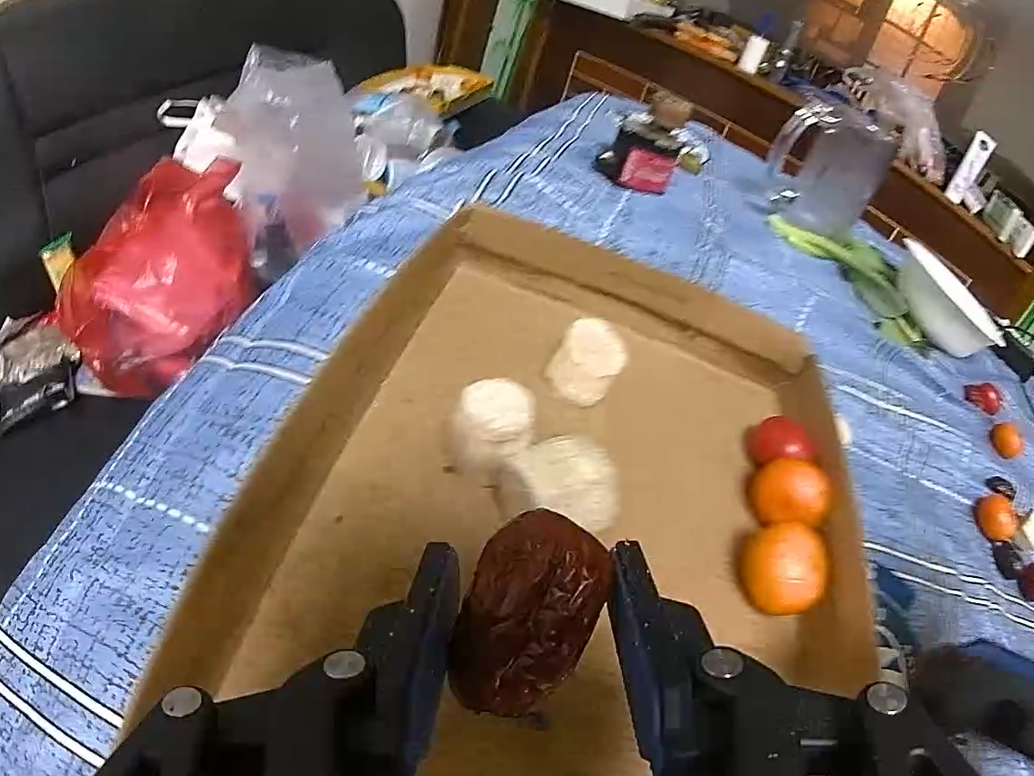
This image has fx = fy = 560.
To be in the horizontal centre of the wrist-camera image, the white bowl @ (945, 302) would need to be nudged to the left.
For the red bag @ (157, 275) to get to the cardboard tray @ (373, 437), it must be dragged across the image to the right.
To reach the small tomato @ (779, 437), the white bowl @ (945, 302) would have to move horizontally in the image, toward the left.
